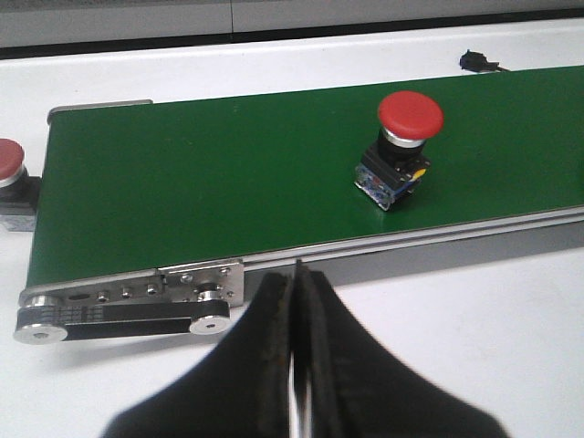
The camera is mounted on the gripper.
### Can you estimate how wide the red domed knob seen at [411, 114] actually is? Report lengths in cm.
The red domed knob seen at [411, 114]: about 3.7 cm.

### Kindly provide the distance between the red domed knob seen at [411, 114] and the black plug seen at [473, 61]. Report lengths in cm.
About 30.4 cm apart.

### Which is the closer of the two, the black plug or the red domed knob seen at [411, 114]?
the red domed knob

